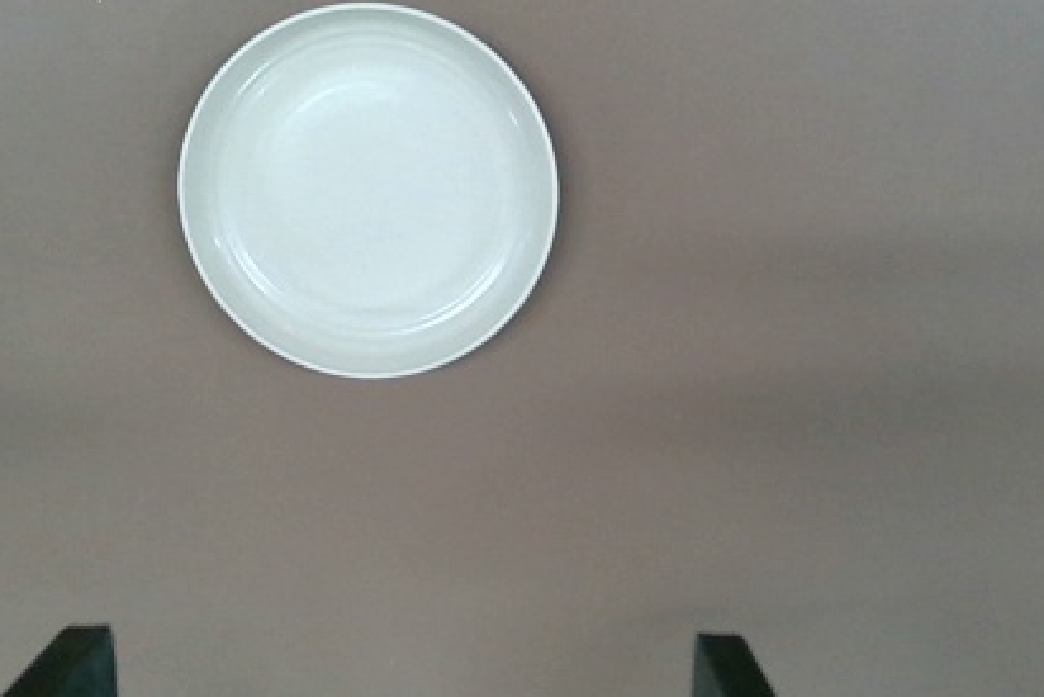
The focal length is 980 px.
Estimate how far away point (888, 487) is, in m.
0.588
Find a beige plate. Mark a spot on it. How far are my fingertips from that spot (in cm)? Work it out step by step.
Where the fingertips would meet: at (412, 655), depth ≈ 16.4 cm
Beige plate: at (368, 193), depth ≈ 53.4 cm
Forward = object depth - fingertip depth = 53.4 - 16.4 = 37.0 cm
Right of the fingertips ≈ -4.8 cm
Down from the fingertips ≈ -11.6 cm
Total distance = √(forward² + right² + down²) = √(37.0² + (-4.8)² + (-11.6)²) = 39.1 cm
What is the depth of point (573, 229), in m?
0.545
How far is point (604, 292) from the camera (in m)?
0.554
